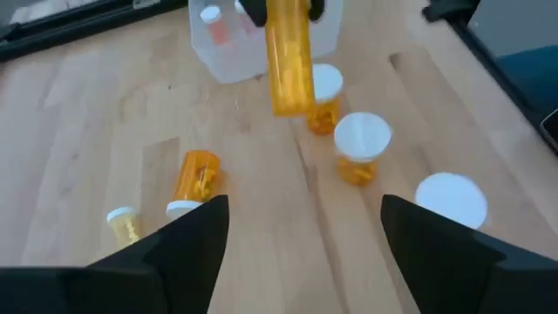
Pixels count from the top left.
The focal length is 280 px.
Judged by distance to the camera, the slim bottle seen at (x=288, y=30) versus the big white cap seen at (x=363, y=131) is closer.
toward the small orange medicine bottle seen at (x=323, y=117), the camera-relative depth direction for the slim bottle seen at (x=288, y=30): farther
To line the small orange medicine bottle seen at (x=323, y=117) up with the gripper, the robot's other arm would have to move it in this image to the left.
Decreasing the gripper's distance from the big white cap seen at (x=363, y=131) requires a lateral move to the right.
